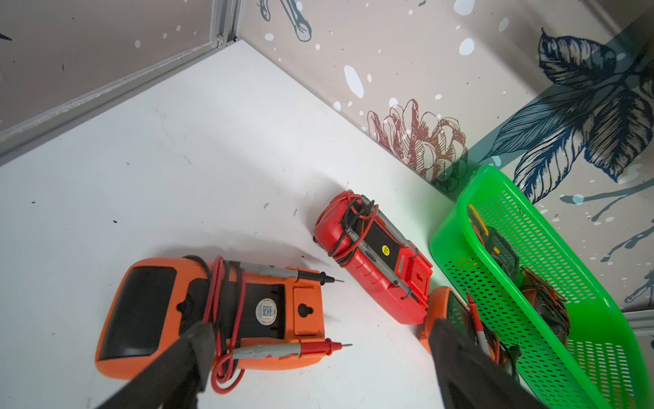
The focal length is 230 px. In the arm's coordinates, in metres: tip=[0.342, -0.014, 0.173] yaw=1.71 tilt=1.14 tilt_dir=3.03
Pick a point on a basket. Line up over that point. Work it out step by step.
Basket: at (587, 385)
Spot straight below the gripper: (255, 348)
Error right in the picture: about 0.390 m
Error up in the picture: about -0.029 m
Picture right, in the arm's axes = (cos(yaw), sin(yaw)) = (cos(1.71), sin(1.71)) = (-0.139, 0.990)
Picture up, in the arm's axes = (-sin(yaw), cos(yaw)) = (-0.990, -0.139)
Move = error right * picture right + error up * picture up = 0.390 * (-0.139, 0.990) + (-0.029) * (-0.990, -0.139) = (-0.026, 0.390) m
New position = tip + move = (0.342, -0.014) + (-0.026, 0.390) = (0.316, 0.376) m
Distance to move = sqrt((-0.026)^2 + 0.390^2) = 0.391 m
Lined up to begin with (within 0.02 m)? 0.391 >= 0.02, so no
